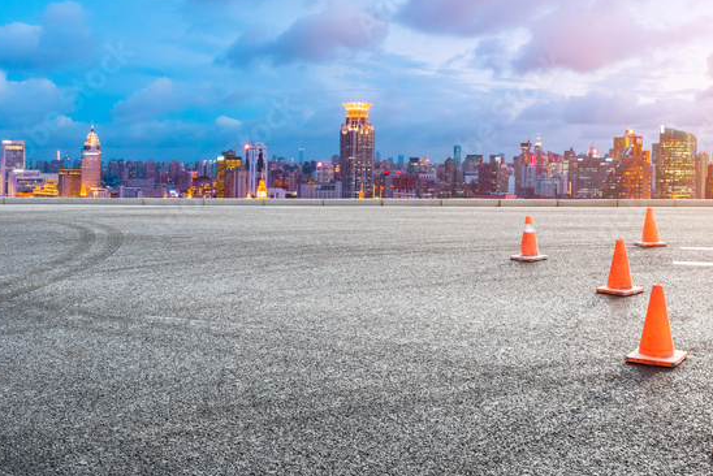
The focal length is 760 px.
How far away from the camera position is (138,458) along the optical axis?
4.07 meters

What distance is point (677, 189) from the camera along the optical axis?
3416cm

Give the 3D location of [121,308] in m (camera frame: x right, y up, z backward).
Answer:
(-2.47, -0.74, -8.02)

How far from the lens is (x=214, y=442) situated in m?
4.28

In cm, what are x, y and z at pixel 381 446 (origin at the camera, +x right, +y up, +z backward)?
(14, -112, -420)

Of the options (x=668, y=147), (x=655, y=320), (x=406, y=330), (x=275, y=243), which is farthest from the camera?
(x=668, y=147)

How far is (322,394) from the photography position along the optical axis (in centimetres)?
509

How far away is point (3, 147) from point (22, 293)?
153 ft

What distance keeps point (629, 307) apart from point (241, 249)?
706 centimetres

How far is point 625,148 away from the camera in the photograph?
2044 inches

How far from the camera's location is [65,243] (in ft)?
45.2

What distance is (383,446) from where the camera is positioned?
13.8 feet

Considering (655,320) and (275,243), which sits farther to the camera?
(275,243)

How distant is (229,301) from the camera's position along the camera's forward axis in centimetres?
838

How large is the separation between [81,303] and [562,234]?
1019 cm

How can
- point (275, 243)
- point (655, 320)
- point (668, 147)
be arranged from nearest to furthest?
point (655, 320), point (275, 243), point (668, 147)

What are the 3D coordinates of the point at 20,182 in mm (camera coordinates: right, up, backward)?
(-18206, 3010, -40588)

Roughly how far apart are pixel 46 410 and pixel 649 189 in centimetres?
3295

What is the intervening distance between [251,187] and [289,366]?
34405mm

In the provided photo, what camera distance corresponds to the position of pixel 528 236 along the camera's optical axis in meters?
11.5

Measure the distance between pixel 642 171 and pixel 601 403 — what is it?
36338 millimetres

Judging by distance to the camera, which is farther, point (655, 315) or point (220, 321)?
point (220, 321)

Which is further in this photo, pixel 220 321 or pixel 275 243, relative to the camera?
pixel 275 243
